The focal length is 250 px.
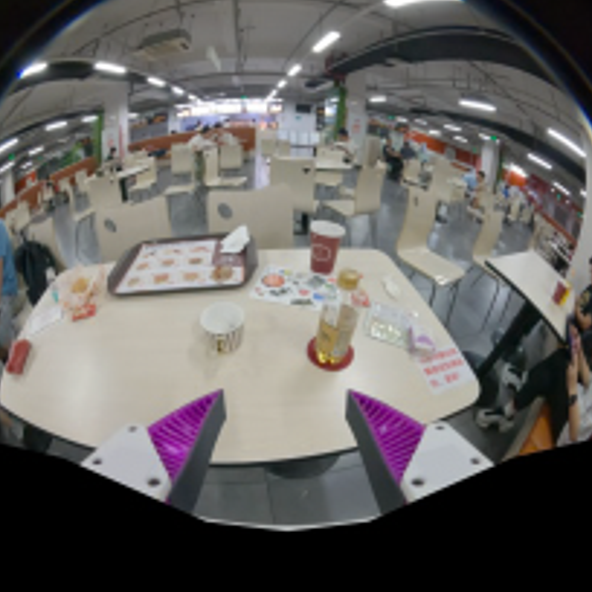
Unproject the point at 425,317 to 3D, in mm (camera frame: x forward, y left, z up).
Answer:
(567, -319, -52)

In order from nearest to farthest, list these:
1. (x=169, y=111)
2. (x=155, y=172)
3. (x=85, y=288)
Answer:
1. (x=85, y=288)
2. (x=155, y=172)
3. (x=169, y=111)

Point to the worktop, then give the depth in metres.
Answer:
(137, 370), 0.389 metres

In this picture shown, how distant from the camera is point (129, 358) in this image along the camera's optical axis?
406 mm

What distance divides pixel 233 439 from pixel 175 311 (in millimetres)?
325

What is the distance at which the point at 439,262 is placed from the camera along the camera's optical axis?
150.2cm

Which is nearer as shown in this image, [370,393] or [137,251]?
[370,393]

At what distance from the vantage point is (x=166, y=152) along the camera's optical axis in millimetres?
5456

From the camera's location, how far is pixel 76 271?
0.53m

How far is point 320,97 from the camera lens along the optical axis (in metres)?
5.75

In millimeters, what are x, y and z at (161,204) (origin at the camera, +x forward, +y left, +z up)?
(859, 533, 367)

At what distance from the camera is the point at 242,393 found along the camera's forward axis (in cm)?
38.4

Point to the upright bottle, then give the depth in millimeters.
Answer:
[335,332], 389 millimeters

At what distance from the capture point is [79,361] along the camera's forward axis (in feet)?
1.21

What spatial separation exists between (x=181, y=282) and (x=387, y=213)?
3834mm

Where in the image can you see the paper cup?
[222, 326]

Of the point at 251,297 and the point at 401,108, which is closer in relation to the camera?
the point at 251,297

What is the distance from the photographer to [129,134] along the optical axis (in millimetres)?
4865

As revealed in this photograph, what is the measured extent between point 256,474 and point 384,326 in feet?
2.90

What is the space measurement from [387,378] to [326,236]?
0.36m
